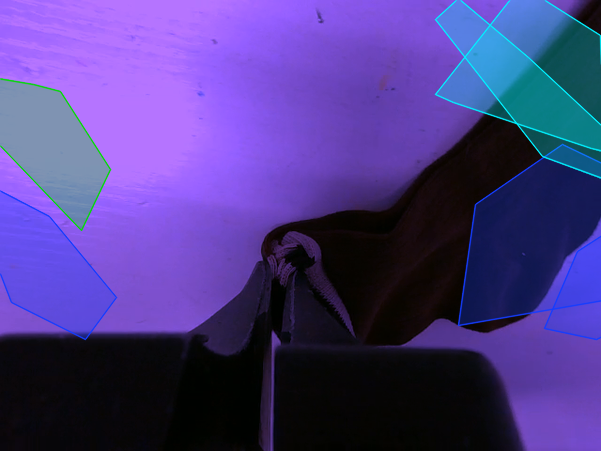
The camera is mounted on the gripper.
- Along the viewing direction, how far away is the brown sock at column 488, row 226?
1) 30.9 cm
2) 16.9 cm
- 2
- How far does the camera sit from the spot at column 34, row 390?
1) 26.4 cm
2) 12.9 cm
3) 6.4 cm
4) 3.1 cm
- 4
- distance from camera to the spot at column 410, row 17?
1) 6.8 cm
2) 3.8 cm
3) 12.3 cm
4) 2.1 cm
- 3
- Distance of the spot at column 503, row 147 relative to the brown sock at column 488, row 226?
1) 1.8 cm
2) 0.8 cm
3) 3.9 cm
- 3
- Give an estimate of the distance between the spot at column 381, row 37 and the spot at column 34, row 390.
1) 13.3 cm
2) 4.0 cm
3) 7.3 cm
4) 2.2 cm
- 1
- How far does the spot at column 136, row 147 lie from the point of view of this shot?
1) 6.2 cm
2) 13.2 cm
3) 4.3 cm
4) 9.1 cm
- 2
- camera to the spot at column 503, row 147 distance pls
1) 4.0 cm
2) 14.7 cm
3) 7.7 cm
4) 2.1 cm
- 2
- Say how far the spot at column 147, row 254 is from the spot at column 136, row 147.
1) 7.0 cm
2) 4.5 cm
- 2
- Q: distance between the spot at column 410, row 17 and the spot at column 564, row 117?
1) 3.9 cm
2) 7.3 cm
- 2
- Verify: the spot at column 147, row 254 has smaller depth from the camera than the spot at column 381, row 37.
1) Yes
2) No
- 2
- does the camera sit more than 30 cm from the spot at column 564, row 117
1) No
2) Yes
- 1
